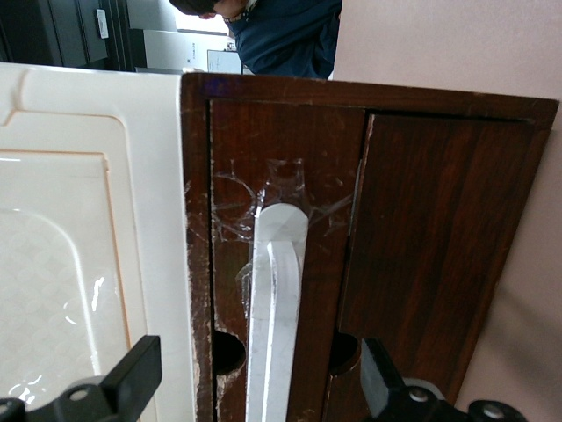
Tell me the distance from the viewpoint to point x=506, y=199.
20.7 centimeters
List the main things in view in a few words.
Dark wooden cabinet, white handle, clear tape, glossy cream panel
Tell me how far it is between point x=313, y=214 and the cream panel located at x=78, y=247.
13.5 centimeters
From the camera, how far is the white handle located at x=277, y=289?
17.0 centimeters
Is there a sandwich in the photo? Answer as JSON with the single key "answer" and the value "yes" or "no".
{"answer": "no"}
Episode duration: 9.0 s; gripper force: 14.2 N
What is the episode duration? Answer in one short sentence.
The episode duration is 9.0 s.
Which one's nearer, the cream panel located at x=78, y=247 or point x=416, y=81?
The cream panel located at x=78, y=247
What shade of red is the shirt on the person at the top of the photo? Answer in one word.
Navy
